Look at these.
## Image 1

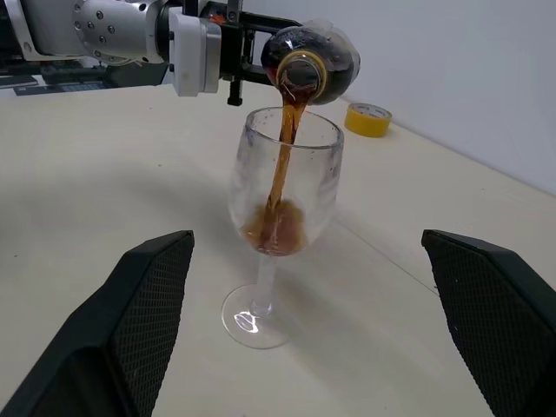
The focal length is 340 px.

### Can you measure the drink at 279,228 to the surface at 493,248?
14.3 centimeters

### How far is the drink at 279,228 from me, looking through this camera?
21.3 centimeters

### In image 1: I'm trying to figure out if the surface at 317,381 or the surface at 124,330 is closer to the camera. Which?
the surface at 124,330

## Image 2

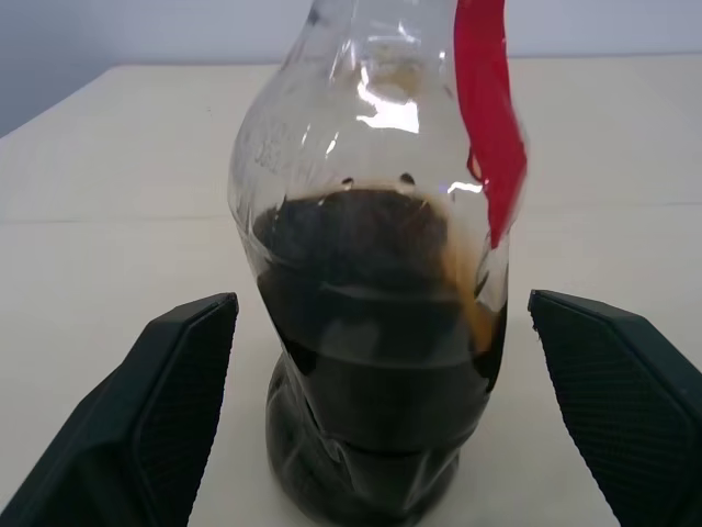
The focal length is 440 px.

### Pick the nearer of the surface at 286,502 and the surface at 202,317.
the surface at 202,317

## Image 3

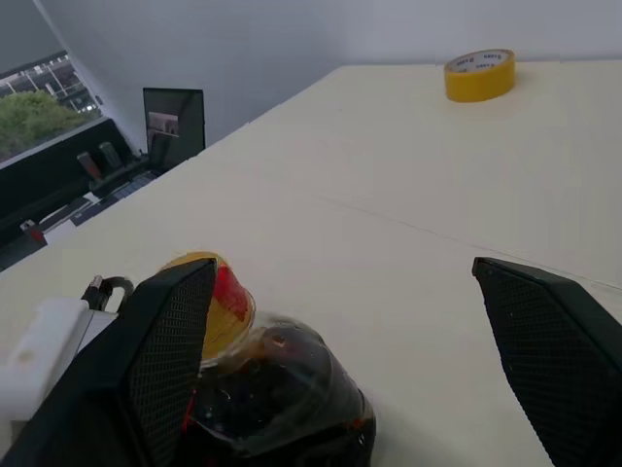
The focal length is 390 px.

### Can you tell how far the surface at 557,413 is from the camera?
7.0 centimeters

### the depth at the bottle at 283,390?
14.1 centimeters

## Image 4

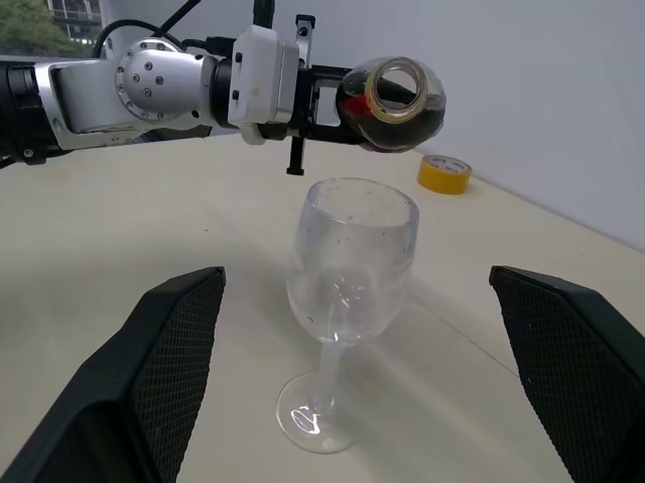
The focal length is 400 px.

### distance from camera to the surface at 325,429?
28.5 centimeters

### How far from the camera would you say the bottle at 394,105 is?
22.8 centimeters

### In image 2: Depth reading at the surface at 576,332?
8.3 centimeters

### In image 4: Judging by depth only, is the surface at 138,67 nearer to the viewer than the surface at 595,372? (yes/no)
no

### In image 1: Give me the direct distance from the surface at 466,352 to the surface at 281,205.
13.4 centimeters

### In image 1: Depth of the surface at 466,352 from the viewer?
8.0 centimeters

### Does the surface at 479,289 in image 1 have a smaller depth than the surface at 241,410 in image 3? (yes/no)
yes

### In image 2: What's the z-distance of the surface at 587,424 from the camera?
7.8 centimeters

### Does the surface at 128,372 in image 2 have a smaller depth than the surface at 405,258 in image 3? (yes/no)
yes

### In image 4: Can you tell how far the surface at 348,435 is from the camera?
28.4 centimeters

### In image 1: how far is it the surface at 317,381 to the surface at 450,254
21.4 centimeters

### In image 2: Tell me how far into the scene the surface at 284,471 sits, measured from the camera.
12.4 centimeters

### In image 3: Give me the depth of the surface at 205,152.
70.4 centimeters

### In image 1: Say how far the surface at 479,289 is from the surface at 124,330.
7.4 centimeters

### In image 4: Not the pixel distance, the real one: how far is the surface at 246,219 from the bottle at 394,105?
32.3 centimeters

